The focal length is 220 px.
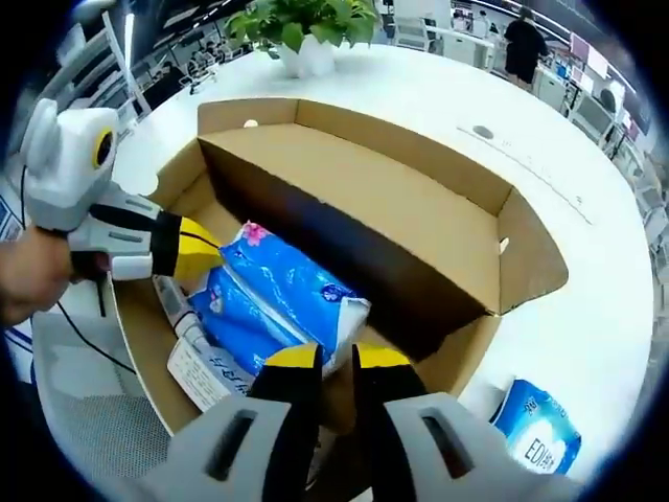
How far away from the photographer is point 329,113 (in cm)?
24.3

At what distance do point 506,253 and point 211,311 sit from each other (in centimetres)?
21.2

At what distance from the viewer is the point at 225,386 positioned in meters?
0.10

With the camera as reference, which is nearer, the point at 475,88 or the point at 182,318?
the point at 182,318

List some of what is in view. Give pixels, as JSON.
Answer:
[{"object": "smaller blue-and-white wipes pack", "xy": [533, 424]}]

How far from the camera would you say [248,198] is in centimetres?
18.9

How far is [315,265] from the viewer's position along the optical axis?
0.15 metres

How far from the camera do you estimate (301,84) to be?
1.390 ft

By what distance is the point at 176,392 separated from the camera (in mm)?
90

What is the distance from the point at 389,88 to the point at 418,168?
0.29m

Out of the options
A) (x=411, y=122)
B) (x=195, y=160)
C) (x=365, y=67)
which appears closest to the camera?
(x=195, y=160)

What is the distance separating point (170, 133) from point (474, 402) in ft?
2.71

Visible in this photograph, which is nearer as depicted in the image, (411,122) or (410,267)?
(410,267)

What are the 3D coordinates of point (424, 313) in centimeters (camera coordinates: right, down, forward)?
(5.2, 3.8, 11.6)

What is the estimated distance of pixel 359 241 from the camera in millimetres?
115

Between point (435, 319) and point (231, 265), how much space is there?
14.4 centimetres

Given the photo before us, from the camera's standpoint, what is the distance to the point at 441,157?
189 mm

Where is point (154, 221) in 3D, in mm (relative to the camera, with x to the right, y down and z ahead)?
(-134, -19, 121)
